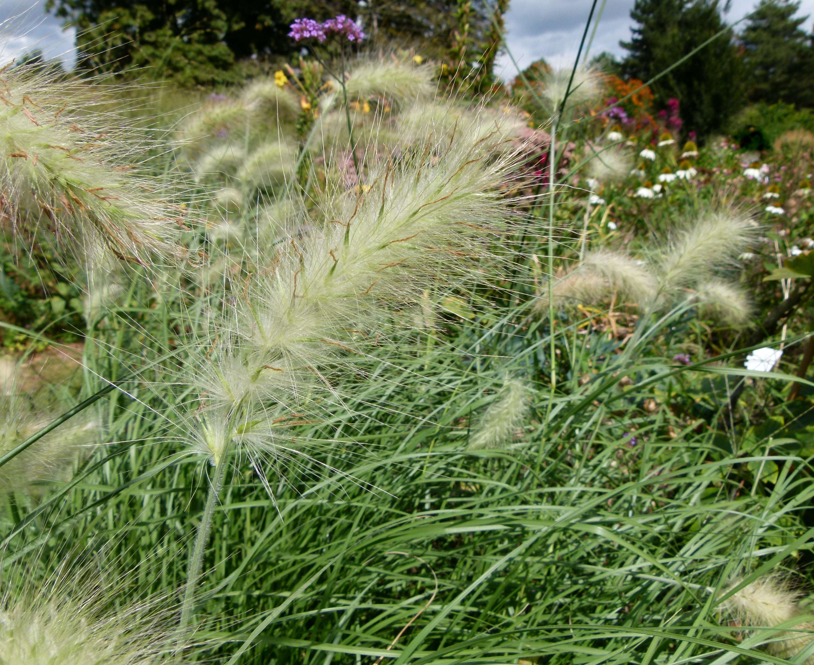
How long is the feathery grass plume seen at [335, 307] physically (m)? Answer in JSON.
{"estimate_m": 0.172}

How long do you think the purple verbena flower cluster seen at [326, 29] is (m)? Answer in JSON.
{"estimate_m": 0.051}

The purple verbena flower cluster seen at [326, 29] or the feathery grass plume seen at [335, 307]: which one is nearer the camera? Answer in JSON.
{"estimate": "feathery grass plume"}

